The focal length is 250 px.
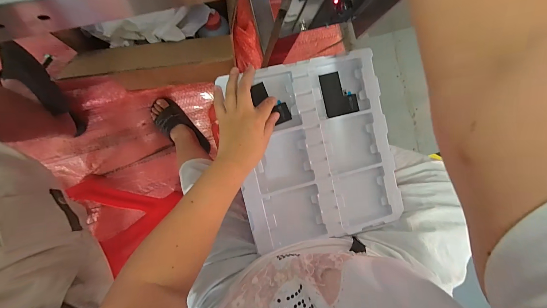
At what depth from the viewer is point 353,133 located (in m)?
0.45

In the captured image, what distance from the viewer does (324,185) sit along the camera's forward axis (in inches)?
17.30

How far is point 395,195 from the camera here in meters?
0.46

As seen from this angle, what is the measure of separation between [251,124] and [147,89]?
0.66 meters

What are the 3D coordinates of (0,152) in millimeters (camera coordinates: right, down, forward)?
(-401, -2, 365)

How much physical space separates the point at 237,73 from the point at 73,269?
1.249 feet

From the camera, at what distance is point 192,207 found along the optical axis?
309 millimetres

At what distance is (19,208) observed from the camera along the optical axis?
0.35m

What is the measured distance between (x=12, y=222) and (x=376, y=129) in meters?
0.57

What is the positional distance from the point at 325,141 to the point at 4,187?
48.8cm

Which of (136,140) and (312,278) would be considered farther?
(136,140)

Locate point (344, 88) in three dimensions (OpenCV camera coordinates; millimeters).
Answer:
(128, -118, 444)

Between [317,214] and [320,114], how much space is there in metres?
0.18

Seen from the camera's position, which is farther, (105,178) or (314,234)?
(105,178)

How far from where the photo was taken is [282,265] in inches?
10.70

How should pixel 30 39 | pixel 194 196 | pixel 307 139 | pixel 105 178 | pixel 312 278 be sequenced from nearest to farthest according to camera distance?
pixel 312 278 < pixel 194 196 < pixel 307 139 < pixel 30 39 < pixel 105 178

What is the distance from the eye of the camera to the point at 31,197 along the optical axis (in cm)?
37.7

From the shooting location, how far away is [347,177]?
1.488 feet

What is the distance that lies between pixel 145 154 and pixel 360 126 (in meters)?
0.79

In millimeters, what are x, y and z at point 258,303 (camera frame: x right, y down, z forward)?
(-14, 143, 237)

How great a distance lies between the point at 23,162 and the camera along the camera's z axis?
0.39 m

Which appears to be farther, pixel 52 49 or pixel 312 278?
pixel 52 49

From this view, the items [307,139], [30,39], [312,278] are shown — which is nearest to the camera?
[312,278]
